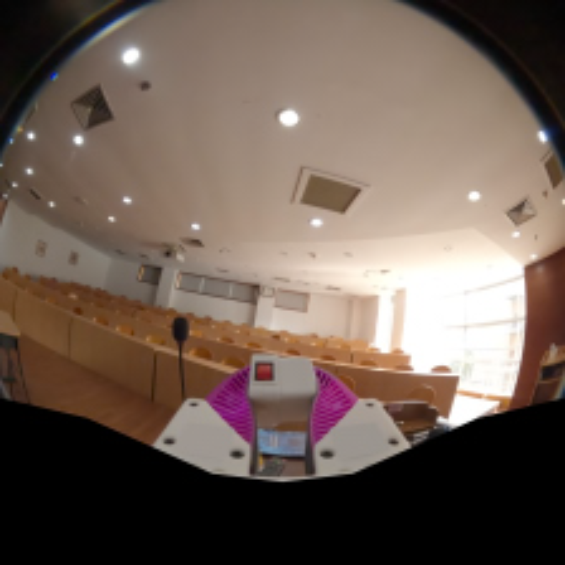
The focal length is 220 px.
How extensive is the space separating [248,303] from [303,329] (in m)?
2.087

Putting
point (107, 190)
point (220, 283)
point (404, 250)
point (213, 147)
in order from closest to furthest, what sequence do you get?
1. point (213, 147)
2. point (107, 190)
3. point (404, 250)
4. point (220, 283)

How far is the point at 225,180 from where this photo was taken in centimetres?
171.9

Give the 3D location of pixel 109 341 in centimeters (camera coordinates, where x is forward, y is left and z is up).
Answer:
(226.9, 242.6, -84.3)

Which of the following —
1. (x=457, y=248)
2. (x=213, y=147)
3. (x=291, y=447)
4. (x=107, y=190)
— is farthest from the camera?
(x=457, y=248)

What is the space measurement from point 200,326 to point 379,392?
425.3cm

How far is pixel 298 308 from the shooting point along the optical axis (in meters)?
7.503

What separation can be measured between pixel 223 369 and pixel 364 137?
2.488 metres

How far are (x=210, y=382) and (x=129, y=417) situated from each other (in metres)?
1.104

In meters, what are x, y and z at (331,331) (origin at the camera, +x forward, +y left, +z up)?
(7.372, -1.684, -1.727)

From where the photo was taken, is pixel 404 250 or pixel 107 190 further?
pixel 404 250

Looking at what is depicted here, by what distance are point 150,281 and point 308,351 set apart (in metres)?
6.345

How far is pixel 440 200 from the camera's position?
55.14 inches

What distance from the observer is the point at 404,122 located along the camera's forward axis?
80.9 centimetres

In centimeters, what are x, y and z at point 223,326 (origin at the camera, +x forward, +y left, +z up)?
(575.1, 161.3, -121.8)

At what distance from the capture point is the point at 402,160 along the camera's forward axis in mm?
1128

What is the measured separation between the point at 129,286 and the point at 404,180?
28.850ft

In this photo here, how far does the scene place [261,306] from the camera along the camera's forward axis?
7399 mm

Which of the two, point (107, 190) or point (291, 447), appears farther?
point (107, 190)

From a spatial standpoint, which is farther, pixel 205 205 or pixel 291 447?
pixel 205 205

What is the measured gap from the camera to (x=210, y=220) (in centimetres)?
262.5

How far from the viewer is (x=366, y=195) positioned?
1646 mm

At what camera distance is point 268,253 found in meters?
3.686
